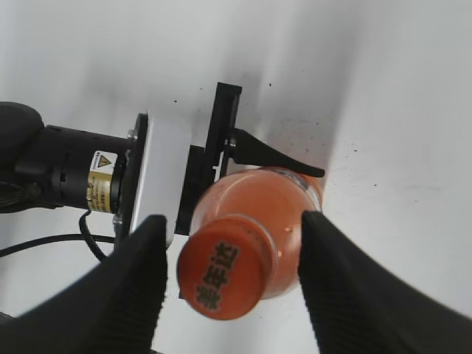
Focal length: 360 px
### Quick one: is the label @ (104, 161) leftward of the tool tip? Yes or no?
yes

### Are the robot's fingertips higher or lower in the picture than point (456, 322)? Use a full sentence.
In the picture, the robot's fingertips appear higher than point (456, 322).

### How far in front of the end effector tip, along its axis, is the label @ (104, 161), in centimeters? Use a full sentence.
Along the tool axis, the label @ (104, 161) sits beyond the tool tip by 11.9 cm.

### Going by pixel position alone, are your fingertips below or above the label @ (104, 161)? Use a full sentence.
The fingertips appear below the label @ (104, 161) in the image.

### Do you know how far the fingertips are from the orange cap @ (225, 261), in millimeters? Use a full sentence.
The gap between the jaw tips and the orange cap @ (225, 261) is about 13 mm.

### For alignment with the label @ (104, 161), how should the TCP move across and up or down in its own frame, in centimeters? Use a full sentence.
To line the gripper up with the label @ (104, 161) in its own frame, it should move 8.2 cm to the left and 2.4 cm down.

